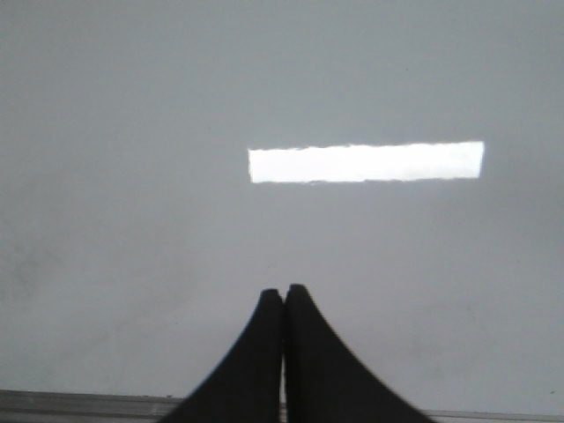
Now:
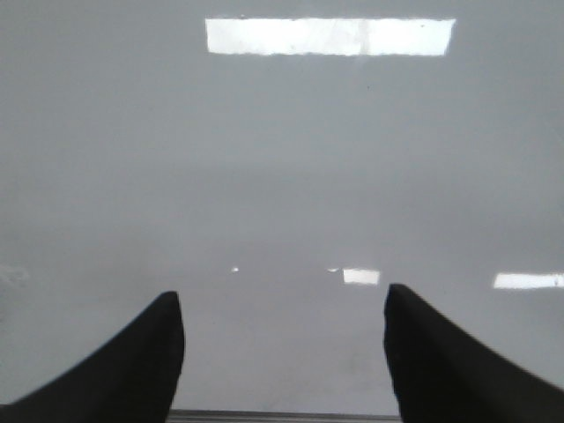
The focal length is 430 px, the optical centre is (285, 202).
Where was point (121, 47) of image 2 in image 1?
[181, 48]
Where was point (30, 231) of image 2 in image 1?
[77, 203]
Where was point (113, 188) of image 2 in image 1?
[162, 162]
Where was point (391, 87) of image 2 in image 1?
[434, 66]
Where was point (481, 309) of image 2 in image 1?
out of view
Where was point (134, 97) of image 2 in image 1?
[189, 86]
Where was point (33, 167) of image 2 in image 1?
[89, 147]
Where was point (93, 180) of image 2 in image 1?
[144, 156]
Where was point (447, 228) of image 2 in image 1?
[512, 192]
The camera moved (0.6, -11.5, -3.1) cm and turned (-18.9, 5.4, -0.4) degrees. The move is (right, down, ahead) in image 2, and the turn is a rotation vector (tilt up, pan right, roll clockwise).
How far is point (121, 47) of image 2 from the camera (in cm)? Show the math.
Same point in image 1: (181, 48)
Lens distortion: small
Without the rotation = (181, 48) rotated by (18.9, -5.4, 0.4) degrees = (112, -152)
Shift in y = -152 - 47 = -199 px
Pixels from centre = -152 - 202 = -354 px
Depth = (focal length * move down - pixels from centre * move ahead) / shift = (430 * (-11.5) - (-354) * (-3.1)) / (-199) = (-4945 - 1097.4) / (-199) = -6042.4 / (-199) = 30.4 cm
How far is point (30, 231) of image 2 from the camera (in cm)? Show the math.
Same point in image 1: (77, 203)
Lens distortion: small
Without the rotation = (77, 203) rotated by (18.9, -5.4, 0.4) degrees = (10, 50)
Shift in y = 50 - 231 = -181 px
Pixels from centre = 50 - 202 = -152 px
Depth = (focal length * move down - pixels from centre * move ahead) / shift = (430 * (-11.5) - (-152) * (-3.1)) / (-181) = (-4945 - 471.2) / (-181) = -5416.2 / (-181) = 29.9 cm
